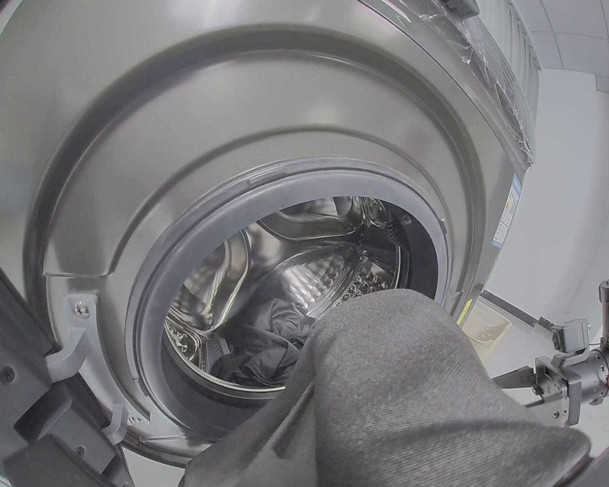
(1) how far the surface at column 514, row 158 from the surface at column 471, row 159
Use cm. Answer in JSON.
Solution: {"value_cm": 12.2}
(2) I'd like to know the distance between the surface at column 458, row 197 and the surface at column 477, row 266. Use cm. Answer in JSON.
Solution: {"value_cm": 13.5}
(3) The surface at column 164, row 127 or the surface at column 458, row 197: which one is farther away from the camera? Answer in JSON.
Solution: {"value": "surface at column 458, row 197"}
